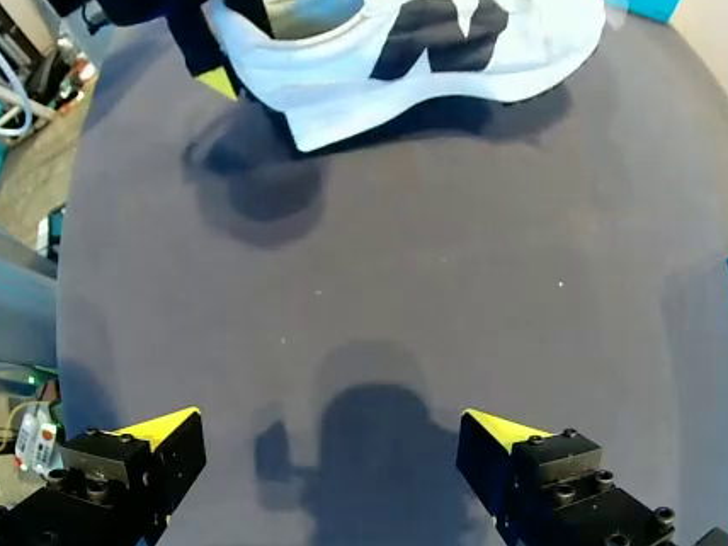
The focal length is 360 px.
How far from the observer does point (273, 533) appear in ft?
0.60

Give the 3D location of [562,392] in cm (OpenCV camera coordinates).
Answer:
(13.4, 7.7, 20.4)

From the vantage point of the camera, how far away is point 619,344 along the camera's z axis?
210 millimetres

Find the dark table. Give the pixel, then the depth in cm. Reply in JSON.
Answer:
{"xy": [444, 295], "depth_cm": 22.5}

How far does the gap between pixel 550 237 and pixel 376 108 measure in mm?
153

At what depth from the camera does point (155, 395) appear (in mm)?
210

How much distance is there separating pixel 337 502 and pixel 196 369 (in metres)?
0.13

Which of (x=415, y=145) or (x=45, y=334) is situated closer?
(x=415, y=145)

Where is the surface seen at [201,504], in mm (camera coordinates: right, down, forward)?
(-107, 157, 187)

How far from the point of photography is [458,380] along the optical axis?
0.21m

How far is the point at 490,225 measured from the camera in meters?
0.24

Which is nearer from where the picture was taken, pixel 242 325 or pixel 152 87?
pixel 242 325

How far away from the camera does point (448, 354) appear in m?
0.21

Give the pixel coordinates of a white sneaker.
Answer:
[427, 38]

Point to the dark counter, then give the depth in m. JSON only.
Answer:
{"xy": [410, 259], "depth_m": 0.233}

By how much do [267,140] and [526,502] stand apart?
0.922ft

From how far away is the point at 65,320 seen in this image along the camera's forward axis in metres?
0.23

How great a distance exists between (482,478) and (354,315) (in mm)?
143

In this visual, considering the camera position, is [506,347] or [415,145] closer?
[506,347]

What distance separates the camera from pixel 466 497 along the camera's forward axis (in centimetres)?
18.7
